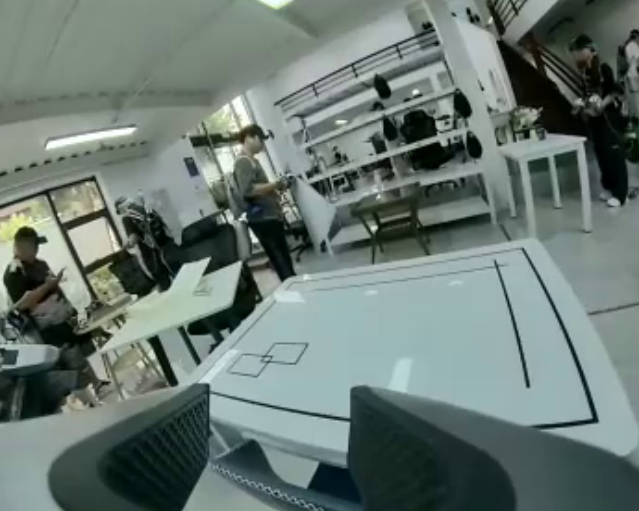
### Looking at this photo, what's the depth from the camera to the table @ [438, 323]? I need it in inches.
Maybe 20 inches.

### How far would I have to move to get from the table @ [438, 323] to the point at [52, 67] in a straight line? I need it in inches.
It comes to 126 inches.

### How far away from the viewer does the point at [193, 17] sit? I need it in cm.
About 193 centimeters.

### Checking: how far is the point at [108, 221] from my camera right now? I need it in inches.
Estimated at 173 inches.

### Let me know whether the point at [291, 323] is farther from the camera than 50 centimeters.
Yes

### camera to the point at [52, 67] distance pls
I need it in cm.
The depth is 150 centimeters.

